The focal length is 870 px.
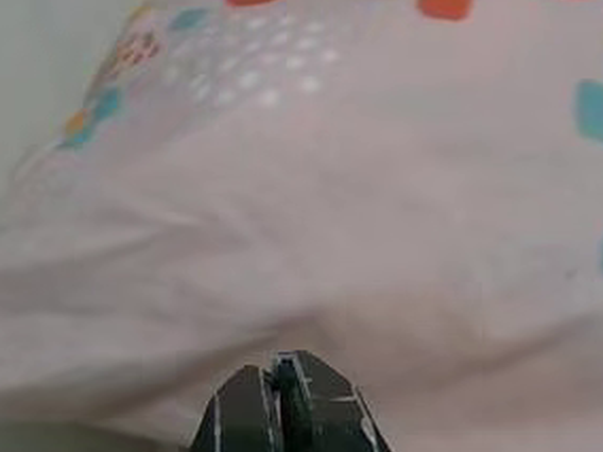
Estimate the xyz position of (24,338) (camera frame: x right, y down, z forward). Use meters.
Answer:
(-0.094, 0.039, 0.287)

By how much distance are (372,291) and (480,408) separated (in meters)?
0.05

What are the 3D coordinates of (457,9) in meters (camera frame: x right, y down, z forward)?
(0.056, -0.078, 0.326)

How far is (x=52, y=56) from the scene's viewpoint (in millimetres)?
496

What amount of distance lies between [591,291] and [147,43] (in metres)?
0.20

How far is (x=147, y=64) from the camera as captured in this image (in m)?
0.34

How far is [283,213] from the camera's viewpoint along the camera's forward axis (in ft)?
0.94

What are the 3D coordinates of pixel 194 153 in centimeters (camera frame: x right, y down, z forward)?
(-3.7, -2.4, 29.5)

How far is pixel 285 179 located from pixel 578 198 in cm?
9.4

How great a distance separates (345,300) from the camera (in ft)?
0.92

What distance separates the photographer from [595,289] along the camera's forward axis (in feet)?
0.92

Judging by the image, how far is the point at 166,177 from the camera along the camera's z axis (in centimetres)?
29.2

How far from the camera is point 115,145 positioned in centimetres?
31.2

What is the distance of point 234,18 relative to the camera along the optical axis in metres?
0.34

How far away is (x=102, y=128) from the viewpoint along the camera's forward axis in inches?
12.80

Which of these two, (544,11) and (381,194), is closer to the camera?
(381,194)

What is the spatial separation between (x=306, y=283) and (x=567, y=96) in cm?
11.1

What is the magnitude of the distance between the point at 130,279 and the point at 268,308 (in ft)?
0.15

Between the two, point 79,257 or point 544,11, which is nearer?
point 79,257

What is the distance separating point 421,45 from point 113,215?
0.409ft
